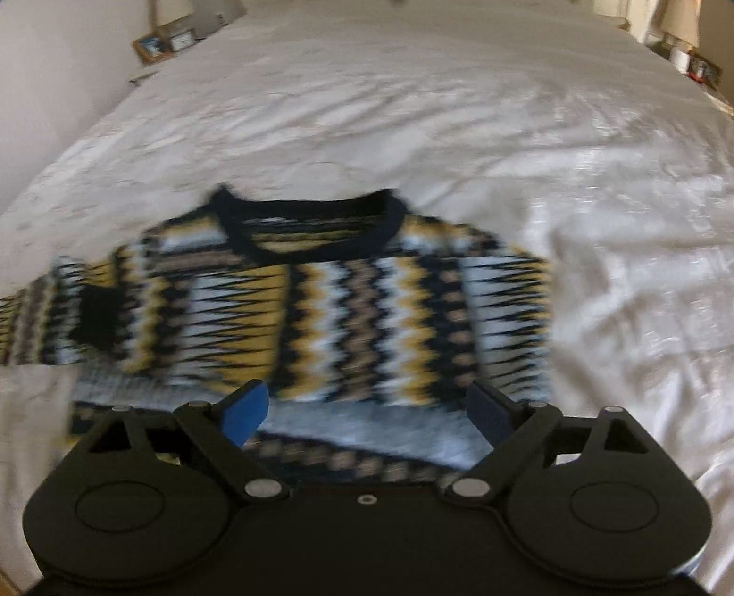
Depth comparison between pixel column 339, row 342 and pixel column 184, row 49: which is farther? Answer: pixel column 184, row 49
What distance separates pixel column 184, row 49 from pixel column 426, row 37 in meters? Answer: 1.225 m
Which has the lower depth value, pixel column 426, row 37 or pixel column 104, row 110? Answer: pixel column 426, row 37
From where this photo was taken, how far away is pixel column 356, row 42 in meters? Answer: 0.654 m
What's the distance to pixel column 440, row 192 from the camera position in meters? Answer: 0.327 m
